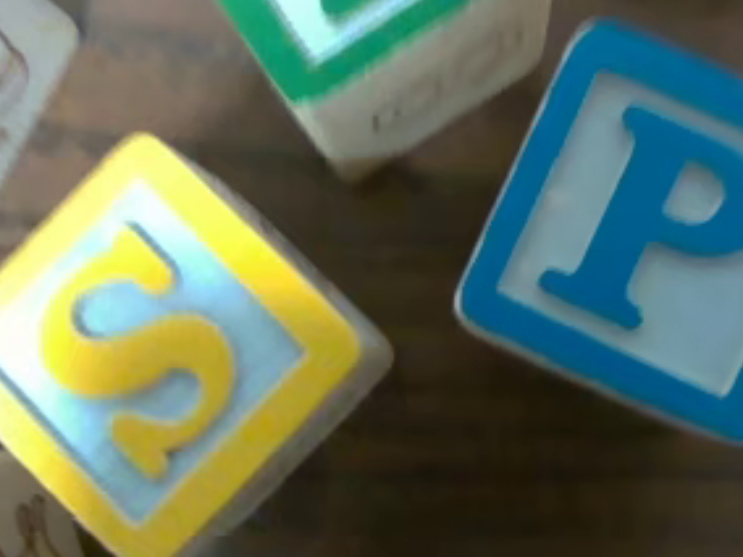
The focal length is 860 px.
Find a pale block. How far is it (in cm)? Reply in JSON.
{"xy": [161, 358], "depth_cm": 7.7}
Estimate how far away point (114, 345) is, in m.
0.08
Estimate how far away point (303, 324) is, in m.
0.08
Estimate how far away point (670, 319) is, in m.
0.07
